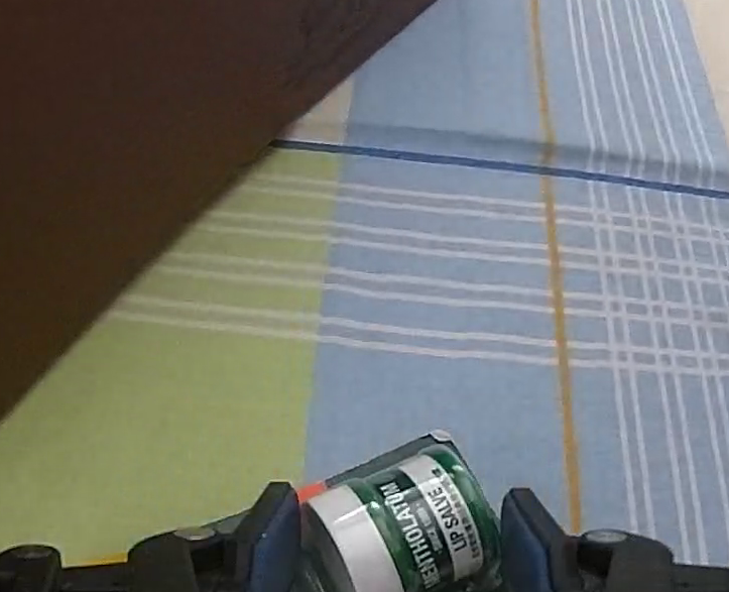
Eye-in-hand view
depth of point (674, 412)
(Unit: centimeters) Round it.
20
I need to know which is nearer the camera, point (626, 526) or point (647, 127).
point (626, 526)
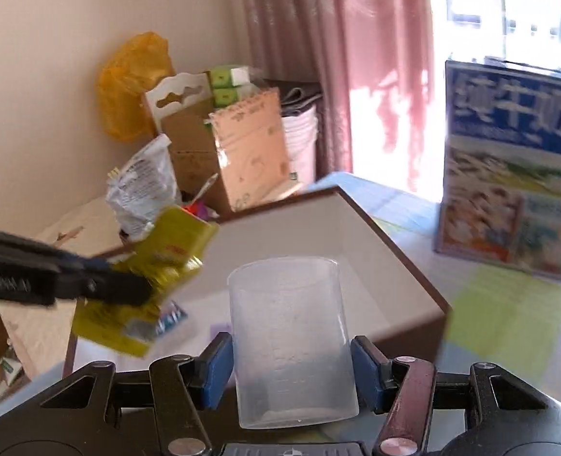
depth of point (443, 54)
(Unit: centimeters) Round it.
122
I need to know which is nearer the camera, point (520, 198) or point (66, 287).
point (66, 287)
